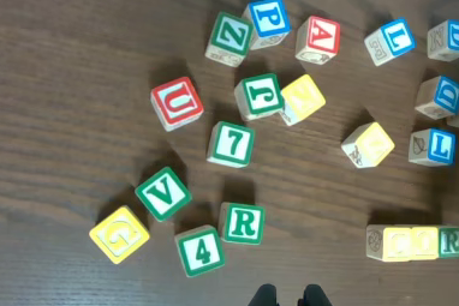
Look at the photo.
<question>Which half of a non-mirrored copy of this photo contains the yellow block at (118,234), left or right?</question>
<answer>Left</answer>
<question>Scrolling through this picture from its upper end, which of the yellow-faced cube at (304,101) or the yellow block at (118,234) do you come across first?</question>
<answer>The yellow-faced cube</answer>
<question>In a horizontally flipped copy of this photo, is the yellow-faced cube at (304,101) to the left or right of the pale numbered cube at (391,41)?</question>
<answer>Right</answer>
<question>In a frame centered on the pale numbered cube at (391,41) with image x pointing right, is the x coordinate of the red-lettered cube at (177,102) negative or positive?</question>
<answer>Negative</answer>
